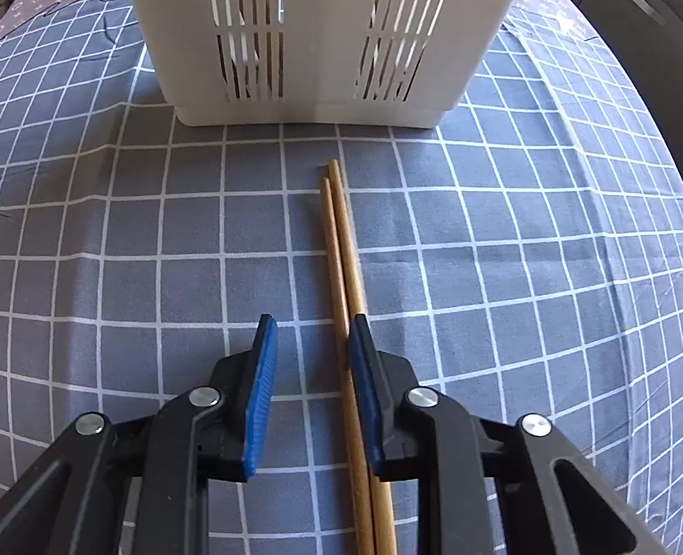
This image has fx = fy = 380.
- Work out which of the tablecloth near <71, 263> and the spot at pixel <559, 468> is closer to the camera. Use a full sentence.
- Comparing the tablecloth near <71, 263> with the spot at pixel <559, 468>, the nearer to the camera is the spot at pixel <559, 468>.
- Find the distance between the tablecloth near <71, 263> and the spot at pixel <559, 468>. I need it in millimetres. Reply in plain English.
- Straight-line distance, the tablecloth near <71, 263> to the spot at pixel <559, 468>: 178 mm.
- Please tell me whether the spot at pixel <542, 100> or the spot at pixel <262, 286> is farther from the camera. Use a full sentence.
- Between the spot at pixel <542, 100> and the spot at pixel <262, 286>, the more distant from the lens is the spot at pixel <542, 100>.
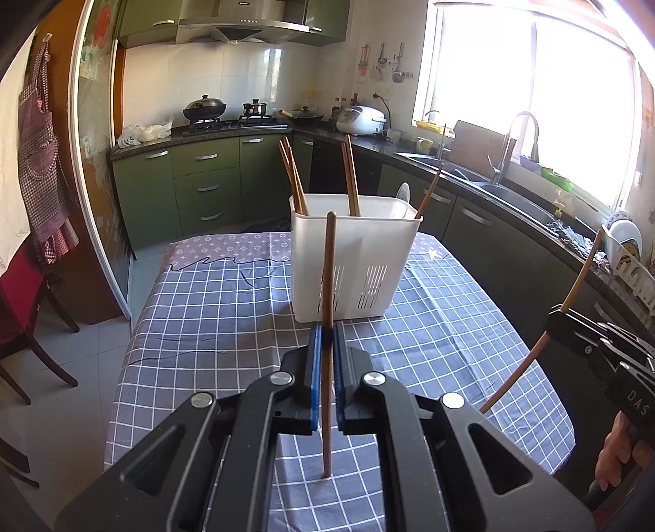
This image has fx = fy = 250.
- Work out which of the spot at pixel <417, 200> and the table near <213, 311> is closer to the camera. Use a full sentence.
- Comparing the spot at pixel <417, 200> with the table near <213, 311>, the nearer to the camera is the table near <213, 311>.
- Find the distance between the table near <213, 311> and the white spoon near <403, 192>. I need it in millimetres. Reply in plain English.
- Straight-line distance, the table near <213, 311> to the white spoon near <403, 192>: 299 mm.
- Please tell me whether the white slotted utensil holder near <352, 258> or the sink near <504, 180> is farther from the camera. Use a full sentence.
- Between the white slotted utensil holder near <352, 258> and the sink near <504, 180>, the more distant from the lens is the sink.
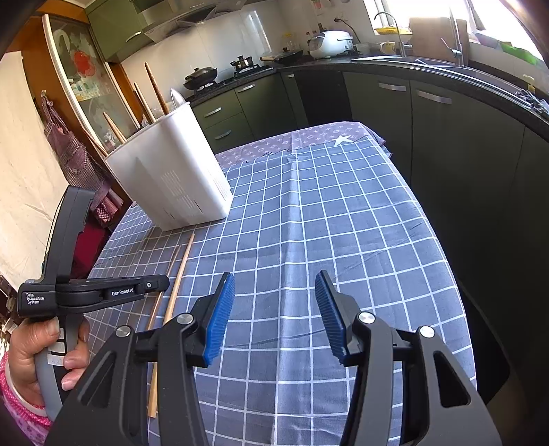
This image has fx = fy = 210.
- Work out which of the holder near <177, 178> and the spot at pixel <316, 95> is closer to the camera. Use a full sentence.
- Comparing the holder near <177, 178> with the spot at pixel <316, 95>, the nearer to the camera is the holder near <177, 178>.
- Find the distance between the spot at pixel <256, 323> and the spot at pixel <204, 260>. I need it in millimetres. Reply in plain English.
- Straight-line distance, the spot at pixel <256, 323> to the spot at pixel <204, 260>: 108 mm.
- Please tell me whether the spot at pixel <159, 63> or the spot at pixel <394, 333> is farther from the camera. Use a full sentence.
- Between the spot at pixel <159, 63> and the spot at pixel <394, 333>, the more distant from the lens is the spot at pixel <159, 63>.
